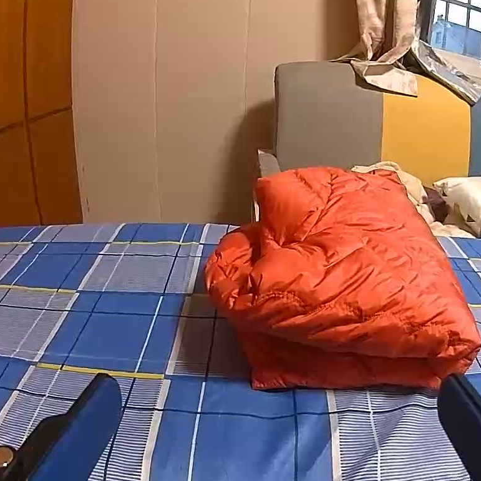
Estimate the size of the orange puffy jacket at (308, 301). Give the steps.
Actual span ≈ 26.6 cm
Edge pixels: (237, 335), (436, 241)
Apparent span = √((436 - 237)² + (335 - 241)²) = 220 px
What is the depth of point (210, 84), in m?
1.50
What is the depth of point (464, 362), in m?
0.36
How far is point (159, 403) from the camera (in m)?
0.37
